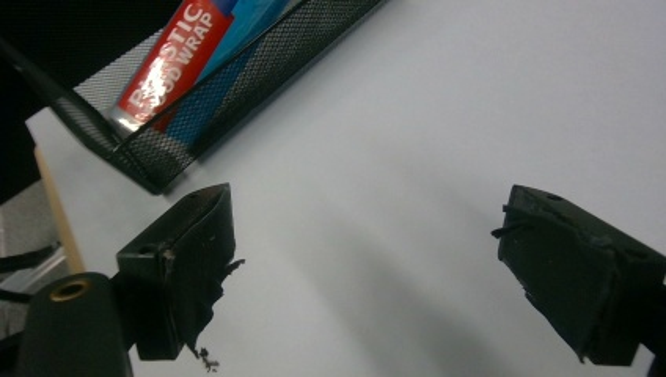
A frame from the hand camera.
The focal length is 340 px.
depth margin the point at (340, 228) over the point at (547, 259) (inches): 5.4
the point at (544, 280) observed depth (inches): 3.1
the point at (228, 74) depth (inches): 9.8
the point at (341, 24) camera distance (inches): 11.8
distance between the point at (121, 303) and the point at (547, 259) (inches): 3.6
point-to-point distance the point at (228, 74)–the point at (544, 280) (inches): 9.2
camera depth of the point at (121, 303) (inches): 2.5
